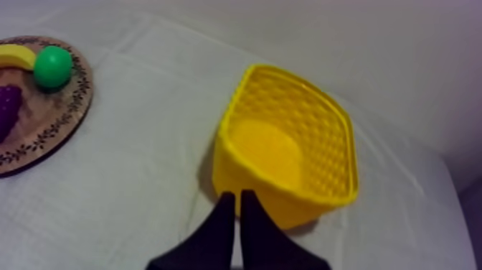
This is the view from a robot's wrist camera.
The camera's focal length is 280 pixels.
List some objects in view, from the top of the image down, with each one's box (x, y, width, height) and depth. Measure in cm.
- round wooden plate: [0, 36, 93, 141]; 30.6 cm
- green toy fruit: [34, 46, 39, 46]; 31.5 cm
- yellow plastic basket: [213, 65, 145, 164]; 47.5 cm

